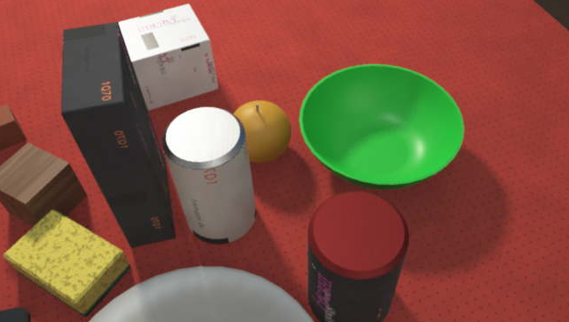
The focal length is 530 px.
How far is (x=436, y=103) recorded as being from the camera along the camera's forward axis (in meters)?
0.558

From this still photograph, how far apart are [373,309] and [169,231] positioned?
0.204 metres

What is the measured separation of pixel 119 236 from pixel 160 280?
0.078 meters

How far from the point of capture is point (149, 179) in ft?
1.432

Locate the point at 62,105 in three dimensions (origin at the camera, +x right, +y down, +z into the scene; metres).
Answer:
(-0.149, -0.038, 0.369)

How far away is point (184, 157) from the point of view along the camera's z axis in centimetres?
41.4

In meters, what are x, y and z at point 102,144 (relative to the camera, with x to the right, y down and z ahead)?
(-0.132, -0.012, 0.396)

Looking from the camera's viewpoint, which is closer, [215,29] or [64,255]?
[64,255]

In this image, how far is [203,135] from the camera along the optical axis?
42.8 cm

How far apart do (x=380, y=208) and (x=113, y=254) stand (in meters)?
0.236

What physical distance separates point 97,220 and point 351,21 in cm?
41.0

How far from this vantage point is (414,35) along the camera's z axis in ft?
2.266

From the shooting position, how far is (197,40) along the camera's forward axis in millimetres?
580

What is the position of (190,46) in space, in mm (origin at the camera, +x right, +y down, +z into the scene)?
(-100, -123, 577)

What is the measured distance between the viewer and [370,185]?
48.5 cm

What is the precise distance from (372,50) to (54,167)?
0.394 metres

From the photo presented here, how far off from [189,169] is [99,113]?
7.8 cm

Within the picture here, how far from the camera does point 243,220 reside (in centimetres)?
48.7

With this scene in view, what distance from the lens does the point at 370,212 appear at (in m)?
0.390
